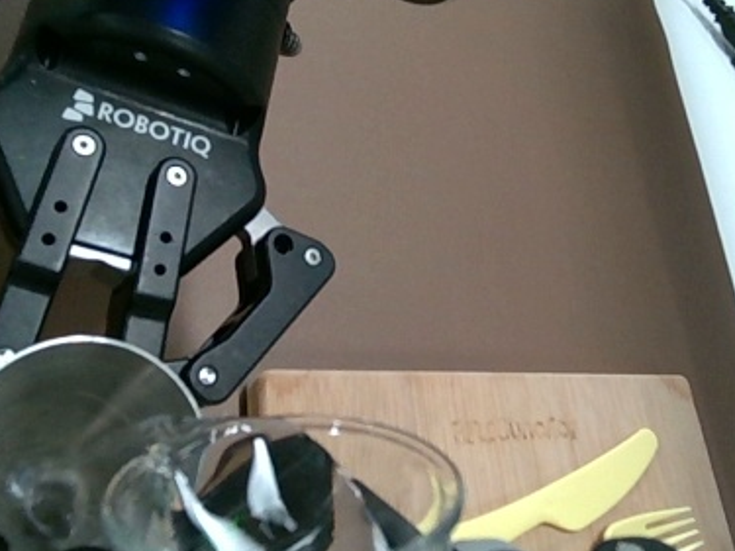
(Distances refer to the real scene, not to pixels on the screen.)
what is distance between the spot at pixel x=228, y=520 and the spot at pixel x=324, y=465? roughly 22 millimeters
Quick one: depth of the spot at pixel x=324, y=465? roughly 151 millimeters
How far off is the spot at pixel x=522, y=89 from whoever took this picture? roughly 454 millimeters
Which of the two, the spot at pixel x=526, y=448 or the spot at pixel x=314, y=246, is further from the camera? the spot at pixel x=526, y=448
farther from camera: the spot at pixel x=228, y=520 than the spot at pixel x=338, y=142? nope
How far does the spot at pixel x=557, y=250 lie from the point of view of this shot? roughly 416 millimeters
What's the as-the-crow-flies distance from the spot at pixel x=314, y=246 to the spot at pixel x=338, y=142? roughly 164 millimeters
